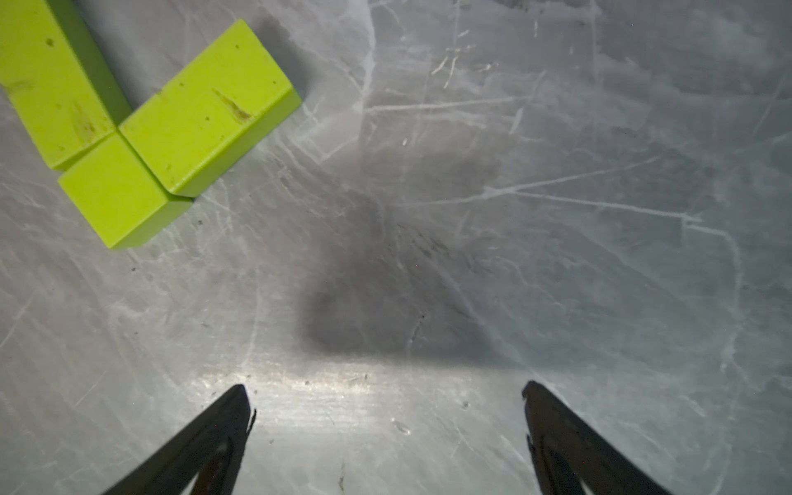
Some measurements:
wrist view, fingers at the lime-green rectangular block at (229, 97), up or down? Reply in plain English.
In this camera frame, the fingers aim at the lime-green rectangular block at (229, 97) once they move up.
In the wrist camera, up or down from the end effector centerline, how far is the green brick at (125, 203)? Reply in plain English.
According to the wrist camera, the green brick at (125, 203) sits relative to the claw's center line at 5.2 cm up.
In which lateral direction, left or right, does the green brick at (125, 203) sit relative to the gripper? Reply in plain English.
Relative to the gripper, the green brick at (125, 203) is on the left.
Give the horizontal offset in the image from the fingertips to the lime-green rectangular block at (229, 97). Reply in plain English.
The side offset from the fingertips to the lime-green rectangular block at (229, 97) works out to 6.1 cm left.
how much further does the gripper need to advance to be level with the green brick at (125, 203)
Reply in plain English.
Looking down the gripper's axis, the fingertips are behind the green brick at (125, 203) by 3.8 cm.
